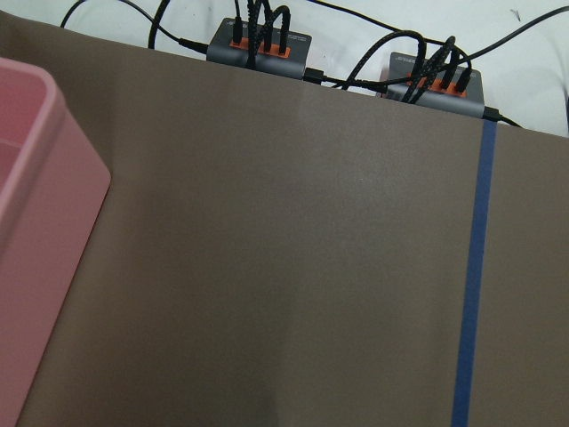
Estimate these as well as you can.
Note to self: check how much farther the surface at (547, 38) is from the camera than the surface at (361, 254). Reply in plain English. The distance from the camera to the surface at (547, 38) exceeds that to the surface at (361, 254) by 0.188 metres.
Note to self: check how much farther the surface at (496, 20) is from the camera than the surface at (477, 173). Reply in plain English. The distance from the camera to the surface at (496, 20) exceeds that to the surface at (477, 173) by 0.171 metres.
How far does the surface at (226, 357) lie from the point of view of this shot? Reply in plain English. Measured from the camera, the surface at (226, 357) is 0.250 metres away.
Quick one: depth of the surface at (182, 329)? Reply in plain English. In this image, the depth of the surface at (182, 329) is roughly 0.253 metres.
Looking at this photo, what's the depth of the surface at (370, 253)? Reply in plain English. Along the camera's viewing axis, the surface at (370, 253) is 0.272 metres out.
